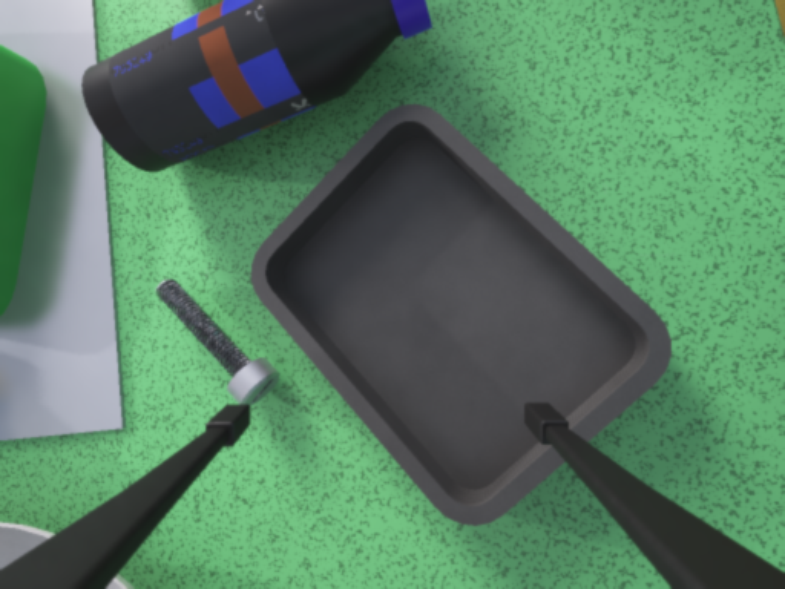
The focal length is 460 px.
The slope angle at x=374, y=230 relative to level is 0°.
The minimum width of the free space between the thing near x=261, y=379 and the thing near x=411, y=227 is 21 millimeters.
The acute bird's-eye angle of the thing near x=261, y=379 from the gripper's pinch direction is 43°.
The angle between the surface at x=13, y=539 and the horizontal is 34°.
